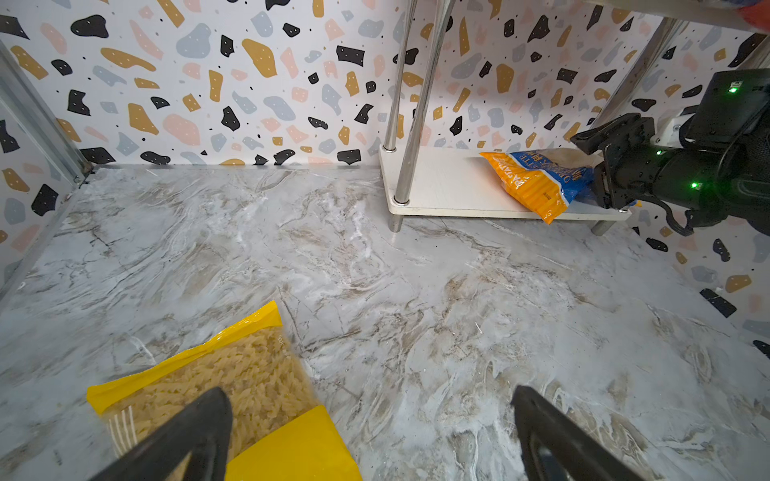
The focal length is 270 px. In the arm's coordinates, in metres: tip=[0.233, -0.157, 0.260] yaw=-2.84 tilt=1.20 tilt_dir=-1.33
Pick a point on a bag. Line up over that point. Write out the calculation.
Bag: at (287, 443)
Spot straight below the gripper: (340, 480)
Offset right in the picture ≈ -0.056 m
Offset up in the picture ≈ 0.024 m
Picture right, in the arm's axes = (cos(yaw), sin(yaw)) = (cos(-2.84), sin(-2.84)) = (-0.955, -0.297)
Picture up, in the arm's axes = (-sin(yaw), cos(yaw)) = (0.297, -0.955)
Move = offset right × picture right + offset up × picture up = -0.056 × (-0.955, -0.297) + 0.024 × (0.297, -0.955) = (0.061, -0.006) m
New position = tip + move = (0.233, -0.157) + (0.061, -0.006) = (0.294, -0.163) m
Length of the move = √(0.061² + (-0.006)²) = 0.061 m
Lined up before the move (within 0.02 m)? 0.061 ≥ 0.02, so no
